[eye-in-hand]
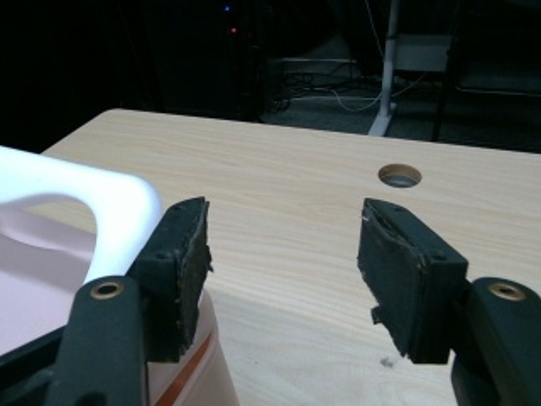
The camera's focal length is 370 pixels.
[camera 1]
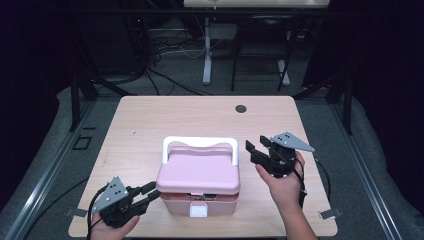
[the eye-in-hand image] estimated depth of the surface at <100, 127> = 0.632 metres
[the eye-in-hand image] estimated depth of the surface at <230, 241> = 0.393 metres
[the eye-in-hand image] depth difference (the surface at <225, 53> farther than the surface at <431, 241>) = 1.527 metres
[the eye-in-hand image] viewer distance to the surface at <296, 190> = 0.448 metres
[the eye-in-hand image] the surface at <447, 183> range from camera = 0.429 metres
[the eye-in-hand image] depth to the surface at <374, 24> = 1.757 metres
